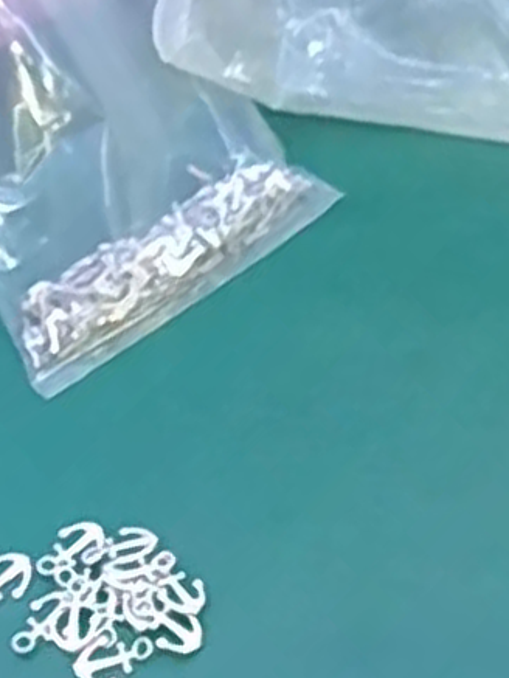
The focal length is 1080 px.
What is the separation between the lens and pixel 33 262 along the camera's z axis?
1.341 ft

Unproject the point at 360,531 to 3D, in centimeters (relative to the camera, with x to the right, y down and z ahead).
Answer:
(3.6, 6.5, 36.0)

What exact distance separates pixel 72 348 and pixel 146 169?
76mm

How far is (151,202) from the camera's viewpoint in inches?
16.83

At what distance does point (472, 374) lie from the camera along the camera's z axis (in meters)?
0.40

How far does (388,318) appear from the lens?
41.6 centimetres

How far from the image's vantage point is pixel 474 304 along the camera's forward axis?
42.3 centimetres

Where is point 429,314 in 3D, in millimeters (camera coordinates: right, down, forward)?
(68, -9, 419)

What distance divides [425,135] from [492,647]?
229 millimetres

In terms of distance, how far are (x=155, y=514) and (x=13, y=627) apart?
0.06 metres

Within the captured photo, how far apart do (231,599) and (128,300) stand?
0.406ft

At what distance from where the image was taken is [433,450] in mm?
382

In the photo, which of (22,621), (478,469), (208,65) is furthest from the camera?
(208,65)

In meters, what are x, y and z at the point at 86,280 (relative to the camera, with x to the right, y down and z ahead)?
(-0.063, -0.022, 0.411)

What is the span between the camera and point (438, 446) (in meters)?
0.38

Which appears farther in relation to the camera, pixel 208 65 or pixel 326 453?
pixel 208 65

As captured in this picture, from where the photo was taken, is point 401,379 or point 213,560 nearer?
point 213,560

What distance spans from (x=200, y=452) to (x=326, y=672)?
0.294 ft

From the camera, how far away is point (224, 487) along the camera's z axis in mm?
370

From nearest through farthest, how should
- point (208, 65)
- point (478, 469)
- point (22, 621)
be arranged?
point (22, 621), point (478, 469), point (208, 65)

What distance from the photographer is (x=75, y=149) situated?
0.40m

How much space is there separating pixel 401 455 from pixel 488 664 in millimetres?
80

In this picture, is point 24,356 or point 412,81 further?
point 412,81
